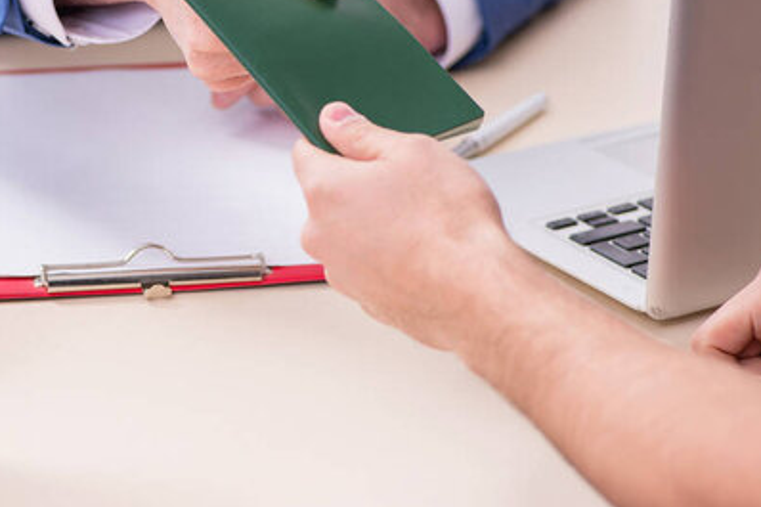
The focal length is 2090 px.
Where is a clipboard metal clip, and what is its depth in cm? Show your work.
Pixel: (152, 274)
Edge pixels: (35, 280), (266, 266)
Size in pixels = sqrt((266 - 35)^2 + (280 - 266)^2) = 231 px
Real size ≈ 13.1 cm
Depth = focal length * real size / size in pixels = 2090 * 13.1 / 231 = 118.5 cm
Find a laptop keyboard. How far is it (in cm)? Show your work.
Pixel: (612, 232)
Edge pixels: (547, 222), (649, 240)
Size in pixels = sqrt((649 - 547)^2 + (240 - 222)^2) = 104 px
Real size ≈ 6.0 cm
Depth = focal length * real size / size in pixels = 2090 * 6.0 / 104 = 120.6 cm
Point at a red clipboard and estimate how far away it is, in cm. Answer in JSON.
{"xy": [129, 286], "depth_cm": 117.5}
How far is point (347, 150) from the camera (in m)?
1.04
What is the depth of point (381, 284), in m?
1.02
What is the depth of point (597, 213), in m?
1.24
